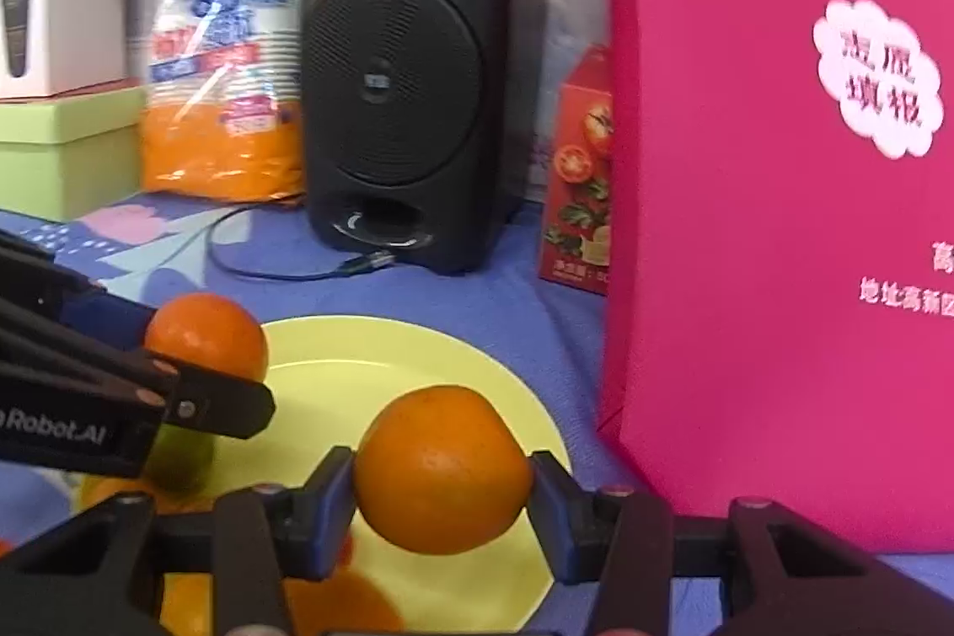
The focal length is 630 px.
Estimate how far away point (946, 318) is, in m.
0.181
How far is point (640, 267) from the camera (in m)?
0.190
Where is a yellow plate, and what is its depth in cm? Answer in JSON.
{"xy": [431, 350], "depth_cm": 27.6}
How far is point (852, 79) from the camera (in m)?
0.194
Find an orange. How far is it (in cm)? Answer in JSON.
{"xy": [441, 483], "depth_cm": 11.6}
